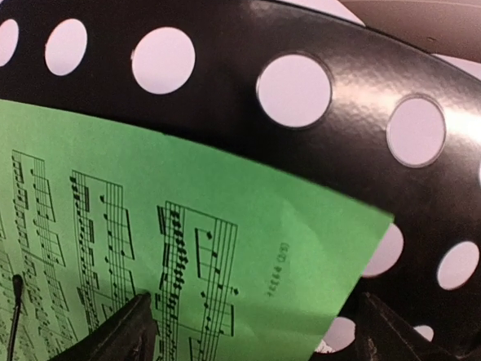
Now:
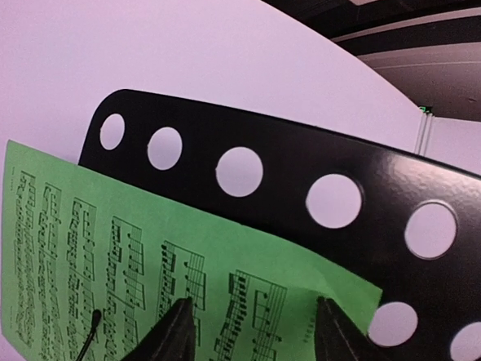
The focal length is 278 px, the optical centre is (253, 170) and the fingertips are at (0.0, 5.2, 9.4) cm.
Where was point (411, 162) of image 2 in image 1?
[388, 45]
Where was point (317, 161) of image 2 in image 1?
[268, 37]
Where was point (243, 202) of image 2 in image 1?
[169, 100]
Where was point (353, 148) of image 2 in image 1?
[314, 23]
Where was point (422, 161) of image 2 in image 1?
[401, 44]
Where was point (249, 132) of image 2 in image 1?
[172, 7]
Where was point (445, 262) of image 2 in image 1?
[436, 171]
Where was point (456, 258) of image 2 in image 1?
[447, 167]
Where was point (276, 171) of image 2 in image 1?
[213, 52]
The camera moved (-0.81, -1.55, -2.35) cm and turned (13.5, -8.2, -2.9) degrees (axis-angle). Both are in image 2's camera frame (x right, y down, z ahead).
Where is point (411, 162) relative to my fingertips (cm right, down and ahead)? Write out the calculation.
Same point in image 1: (388, 45)
Lens distortion: too large to triangulate
Estimated depth ≈ 9.6 cm
Right of the camera ≈ 6.1 cm
Down from the camera ≈ -0.3 cm
Offset = (right, down, depth) - fingertips = (6.1, -0.3, 9.6) - (0.0, 5.2, 9.4) = (6.1, -5.5, 0.2) cm
Would the fingertips close on that exact spot? no
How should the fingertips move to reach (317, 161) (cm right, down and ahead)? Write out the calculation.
Same point in image 1: (268, 37)
Lens distortion: too large to triangulate
Estimated depth ≈ 10.6 cm
Right of the camera = (x - centre x) × depth / focal length = (317 - 253) × 10.6 / 278 = 2.4 cm
Down from the camera = (y - centre y) × depth / focal length = (161 - 170) × 10.6 / 278 = -0.3 cm
Offset = (right, down, depth) - fingertips = (2.4, -0.3, 10.6) - (0.0, 5.2, 9.4) = (2.4, -5.5, 1.2) cm
Would the fingertips close on that exact spot? no
